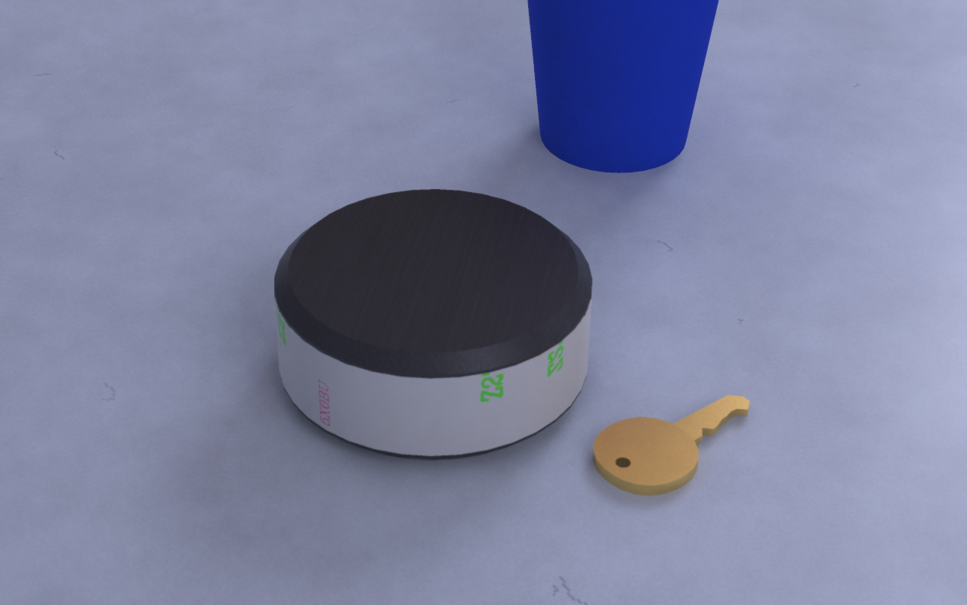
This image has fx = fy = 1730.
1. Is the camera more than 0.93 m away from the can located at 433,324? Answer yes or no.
no
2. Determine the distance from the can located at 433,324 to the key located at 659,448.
distance from the can located at 433,324 to the key located at 659,448 is roughly 0.068 m
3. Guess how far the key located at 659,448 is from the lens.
The distance from the camera to the key located at 659,448 comes out to 0.449 m.
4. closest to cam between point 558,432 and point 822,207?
Weighing point 558,432 against point 822,207 for camera distance, the nearer is point 558,432.
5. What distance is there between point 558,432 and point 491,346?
The distance from point 558,432 to point 491,346 is 0.040 m.
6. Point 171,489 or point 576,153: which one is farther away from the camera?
For point 171,489 versus point 576,153, the deeper object is point 576,153.
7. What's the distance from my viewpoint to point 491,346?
The distance from the camera to point 491,346 comes out to 0.432 m.
